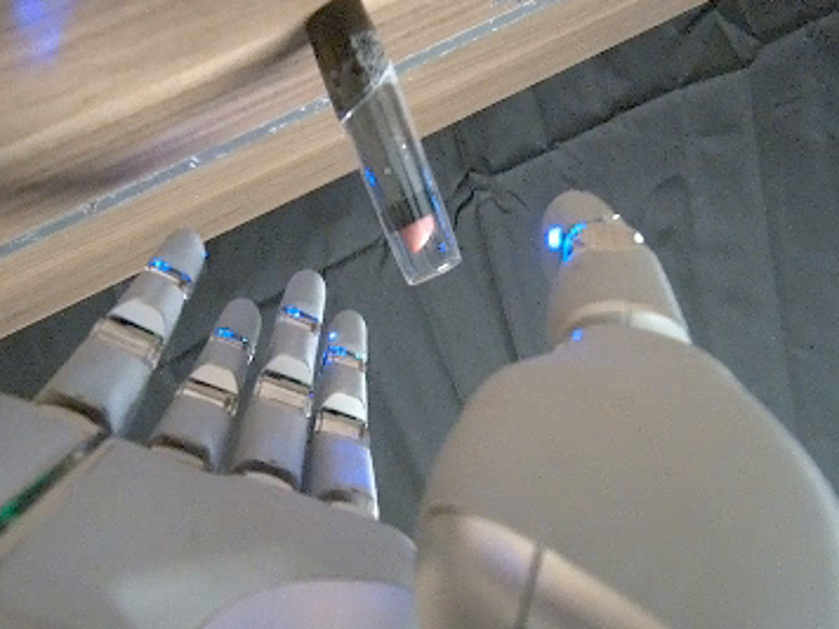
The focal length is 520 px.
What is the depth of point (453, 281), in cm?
63.3
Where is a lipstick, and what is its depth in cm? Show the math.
Pixel: (387, 137)
Endpoints: (357, 149), (412, 128)
Apparent size = sqrt((412 - 357)^2 + (149 - 128)^2) = 59 px
Physical size: about 1.7 cm
Depth = focal length * physical size / apparent size = 520 * 1.7 / 59 = 15.0 cm
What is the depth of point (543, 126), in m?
0.624
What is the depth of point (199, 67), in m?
0.145
